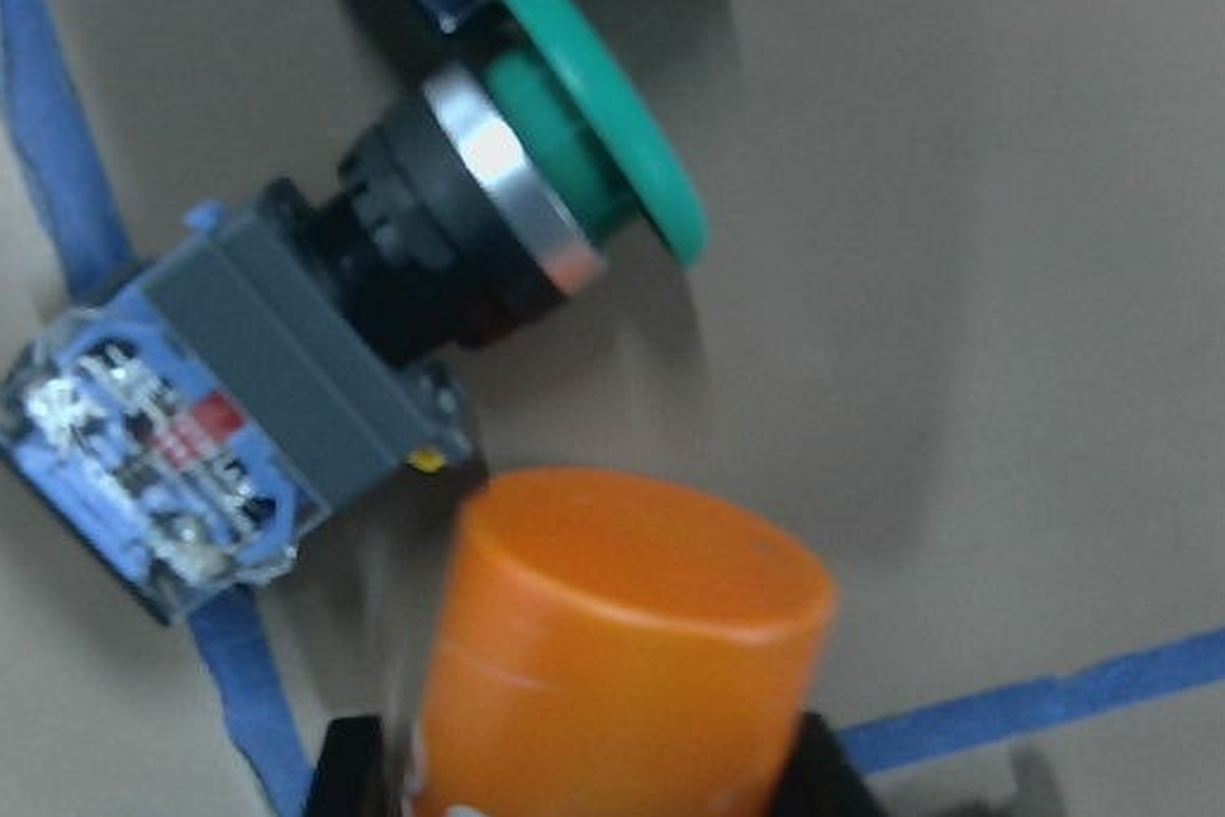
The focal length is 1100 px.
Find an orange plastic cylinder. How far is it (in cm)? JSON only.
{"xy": [635, 625], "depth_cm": 11.3}
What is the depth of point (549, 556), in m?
0.123
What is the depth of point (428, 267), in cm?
11.7
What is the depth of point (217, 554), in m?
0.128
